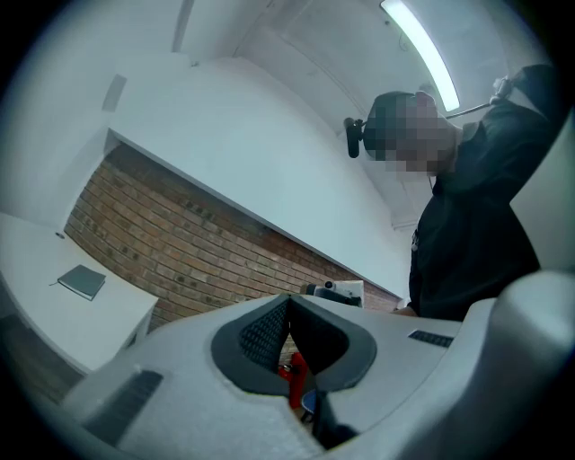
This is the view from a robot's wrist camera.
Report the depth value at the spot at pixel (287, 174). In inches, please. It's about 36.8 in away.
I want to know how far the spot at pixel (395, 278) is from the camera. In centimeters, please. It's roughly 203.6 cm from the lens.
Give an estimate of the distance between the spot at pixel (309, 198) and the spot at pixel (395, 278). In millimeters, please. It's about 2382 mm.
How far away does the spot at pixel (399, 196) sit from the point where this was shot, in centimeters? Its depth is about 191.0 cm.
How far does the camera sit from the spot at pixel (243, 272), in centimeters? It's roughly 77.1 cm from the lens.
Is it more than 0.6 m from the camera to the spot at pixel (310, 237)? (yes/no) yes
